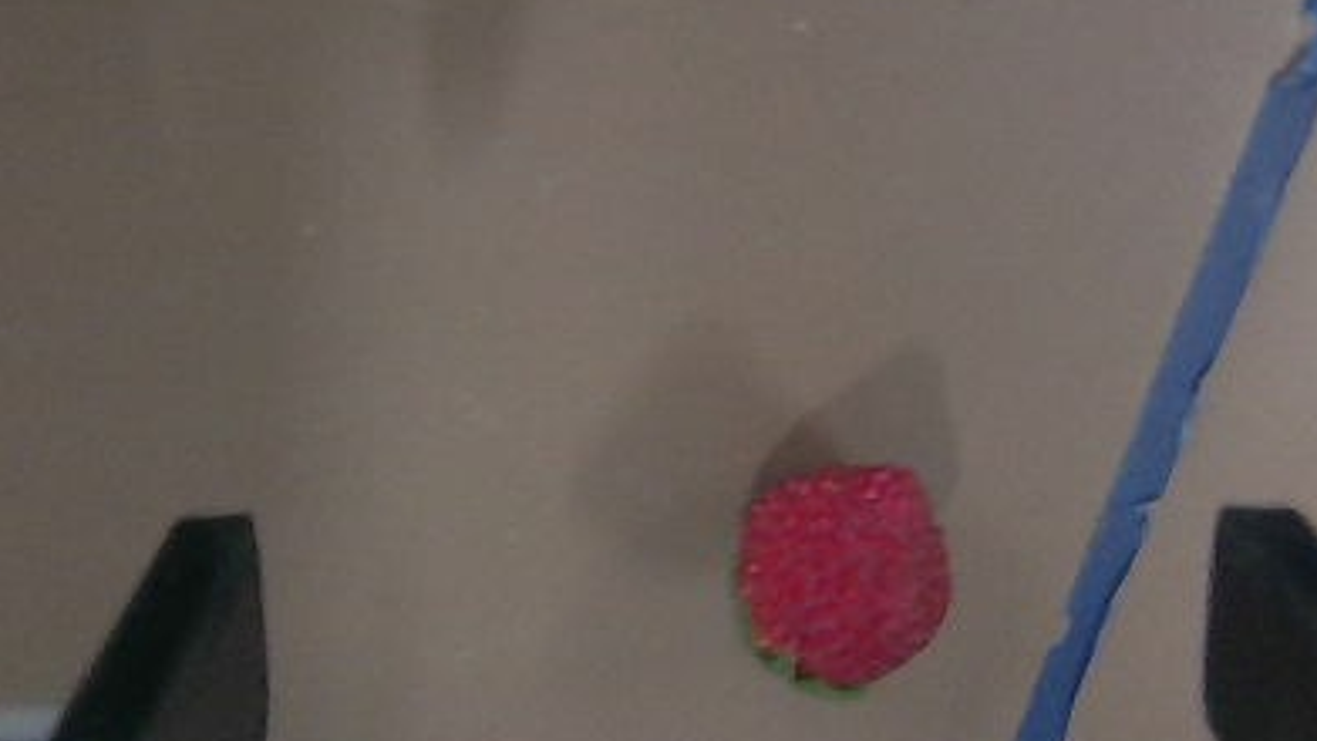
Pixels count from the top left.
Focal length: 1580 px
Question: The red strawberry width?
A: 109 mm
B: 71 mm
C: 47 mm
D: 30 mm
Answer: D

Question: Camera-to-red strawberry range?
A: 89 mm
B: 225 mm
C: 141 mm
D: 56 mm
Answer: B

